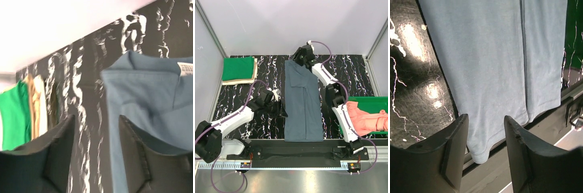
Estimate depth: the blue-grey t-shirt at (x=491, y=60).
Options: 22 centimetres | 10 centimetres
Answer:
22 centimetres
